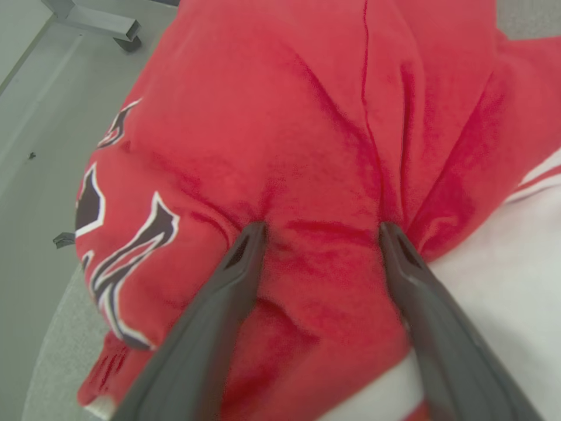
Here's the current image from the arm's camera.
front-most of the spot at pixel (549,30), the spot at pixel (458,374): spot at pixel (458,374)
the spot at pixel (501,390) observed depth (cm): 4.8
est. distance the spot at pixel (477,398) to the spot at pixel (533,351) (cm): 7.2
closest to lens, the spot at pixel (477,398) or the spot at pixel (547,307): spot at pixel (477,398)
est. distance the spot at pixel (501,390) to the spot at pixel (549,30) (cm): 19.1
